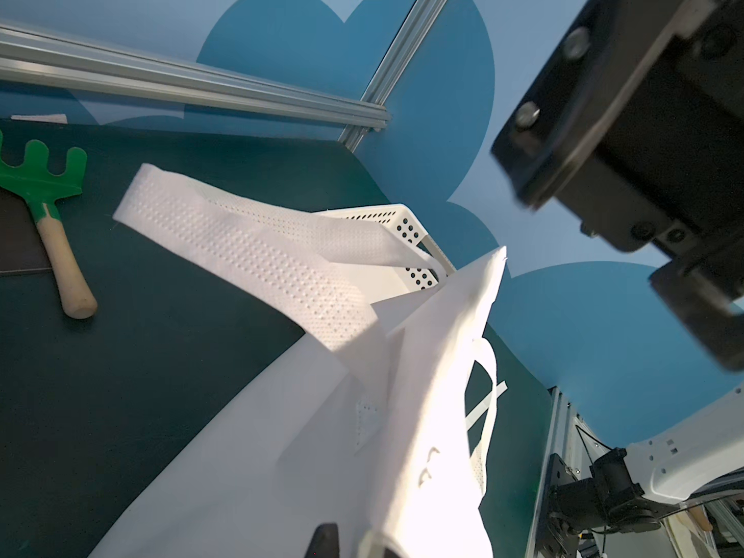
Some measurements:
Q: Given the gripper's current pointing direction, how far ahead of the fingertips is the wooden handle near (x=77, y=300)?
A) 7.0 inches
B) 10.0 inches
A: A
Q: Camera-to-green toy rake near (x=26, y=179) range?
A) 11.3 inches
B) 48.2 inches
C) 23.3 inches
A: A
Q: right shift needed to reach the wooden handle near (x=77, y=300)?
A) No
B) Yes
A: A
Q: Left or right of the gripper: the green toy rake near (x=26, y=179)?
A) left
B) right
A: A
